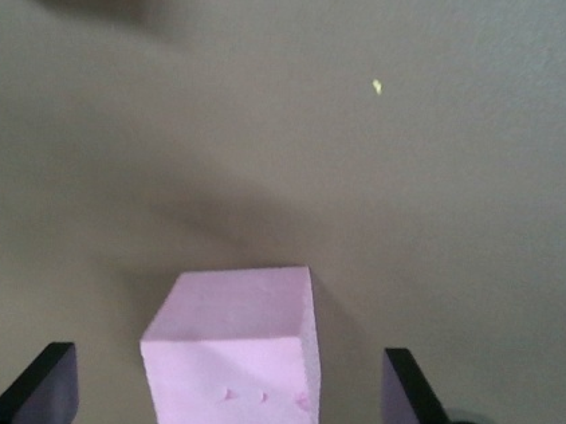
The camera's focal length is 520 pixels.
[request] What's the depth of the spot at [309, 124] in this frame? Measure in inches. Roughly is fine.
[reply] From the lens, the spot at [309, 124] is about 9 in away.
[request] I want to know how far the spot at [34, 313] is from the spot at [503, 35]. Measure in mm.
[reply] The vector from the spot at [34, 313] to the spot at [503, 35] has a length of 254 mm.
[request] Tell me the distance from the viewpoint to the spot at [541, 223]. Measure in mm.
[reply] Looking through the camera, the spot at [541, 223] is about 227 mm away.
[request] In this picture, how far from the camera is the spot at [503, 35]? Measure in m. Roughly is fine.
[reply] The spot at [503, 35] has a depth from the camera of 0.20 m.
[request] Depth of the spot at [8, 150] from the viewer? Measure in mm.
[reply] Looking through the camera, the spot at [8, 150] is about 235 mm away.
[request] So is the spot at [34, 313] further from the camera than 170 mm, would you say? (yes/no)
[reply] Yes
